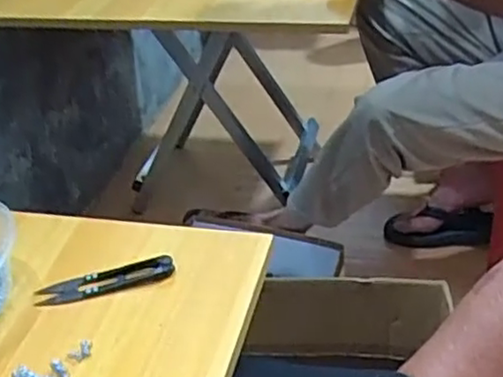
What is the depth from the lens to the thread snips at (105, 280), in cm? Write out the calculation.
Edges: (36, 302), (175, 266)
Physical size across the line of sight ~ 10.8 cm
Size in pixels = sqrt((175 - 36)**2 + (302 - 266)**2) = 144 px
Focal length ~ 670 px
Depth = focal length * physical size / size in pixels = 670 * 10.8 / 144 = 50.3 cm
